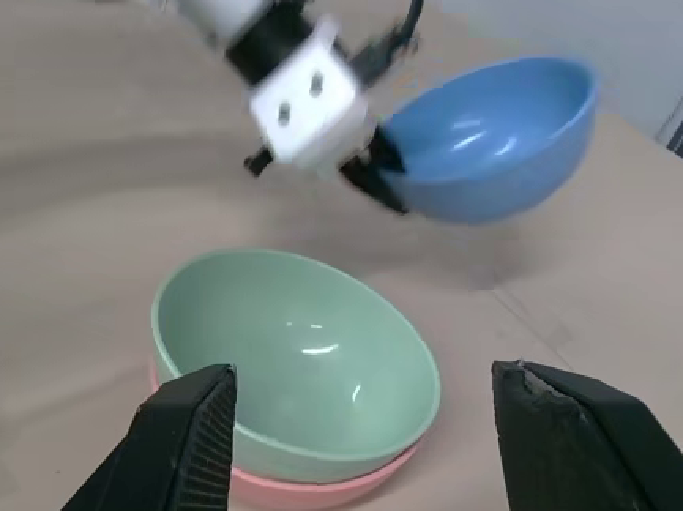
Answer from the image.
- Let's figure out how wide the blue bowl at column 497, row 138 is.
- Approx. 11.8 cm
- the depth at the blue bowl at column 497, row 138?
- Approx. 40.3 cm
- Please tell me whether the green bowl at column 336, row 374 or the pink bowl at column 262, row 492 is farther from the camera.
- The green bowl
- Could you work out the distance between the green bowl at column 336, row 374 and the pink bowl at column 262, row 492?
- Approx. 9.8 cm
